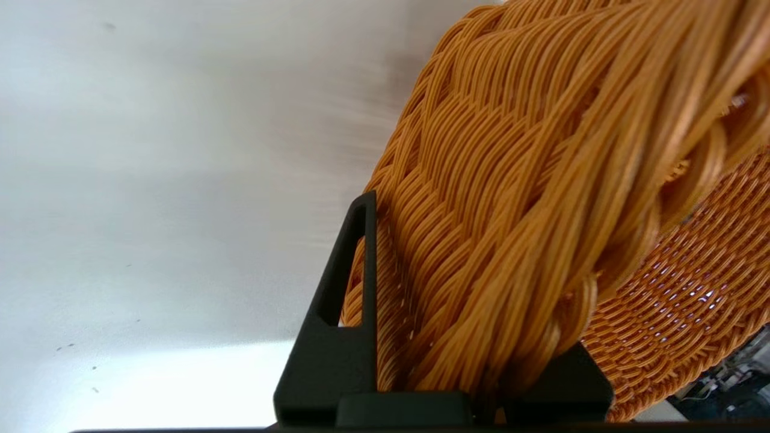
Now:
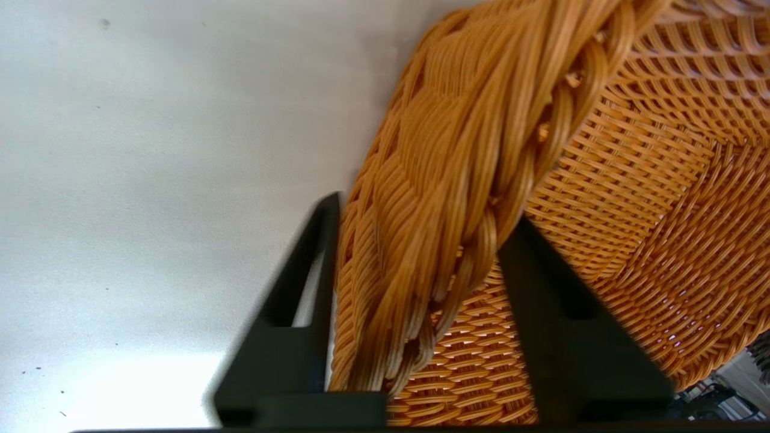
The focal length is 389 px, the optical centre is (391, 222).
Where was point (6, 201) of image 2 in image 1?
[29, 201]
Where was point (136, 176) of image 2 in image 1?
[137, 173]
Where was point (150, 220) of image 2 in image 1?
[151, 213]
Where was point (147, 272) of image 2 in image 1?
[152, 262]
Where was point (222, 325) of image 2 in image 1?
[224, 312]
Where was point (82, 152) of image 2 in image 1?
[89, 154]
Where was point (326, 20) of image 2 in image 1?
[289, 25]
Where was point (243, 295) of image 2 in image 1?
[242, 282]
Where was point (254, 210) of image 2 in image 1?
[243, 200]
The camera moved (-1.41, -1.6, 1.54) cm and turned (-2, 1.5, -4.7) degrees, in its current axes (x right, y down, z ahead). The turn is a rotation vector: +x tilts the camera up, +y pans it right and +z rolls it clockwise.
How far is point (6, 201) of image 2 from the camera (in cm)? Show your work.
In image 1: (29, 201)
Lens distortion: small
Corrected for the turn = (29, 201) rotated by (2, -1.5, 4.7) degrees = (12, 156)
Parallax in y = 156 - 201 = -45 px
Pixels from centre = 156 - 222 = -66 px
Depth = (focal length * move down - pixels from centre * move ahead) / parallax = (389 * (-1.6) - (-66) * 1.54) / (-45) = (-622.4 - (-101.64)) / (-45) = -520.76 / (-45) = 11.6 cm
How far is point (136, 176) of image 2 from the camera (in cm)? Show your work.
In image 1: (137, 173)
Lens distortion: small
Corrected for the turn = (137, 173) rotated by (2, -1.5, 4.7) degrees = (126, 137)
Parallax in y = 137 - 176 = -39 px
Pixels from centre = 137 - 222 = -85 px
Depth = (focal length * move down - pixels from centre * move ahead) / parallax = (389 * (-1.6) - (-85) * 1.54) / (-39) = (-622.4 - (-130.9)) / (-39) = -491.5 / (-39) = 12.6 cm
